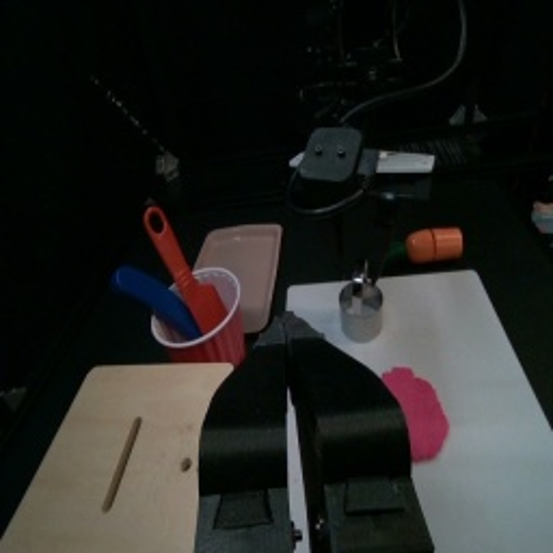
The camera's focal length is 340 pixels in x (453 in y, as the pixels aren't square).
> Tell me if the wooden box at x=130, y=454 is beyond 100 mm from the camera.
yep
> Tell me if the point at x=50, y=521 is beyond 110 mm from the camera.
yep
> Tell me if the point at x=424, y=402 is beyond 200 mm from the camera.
yep
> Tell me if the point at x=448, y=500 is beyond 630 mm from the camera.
nope
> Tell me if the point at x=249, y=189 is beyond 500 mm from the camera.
yep
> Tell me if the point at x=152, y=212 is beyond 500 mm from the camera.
nope
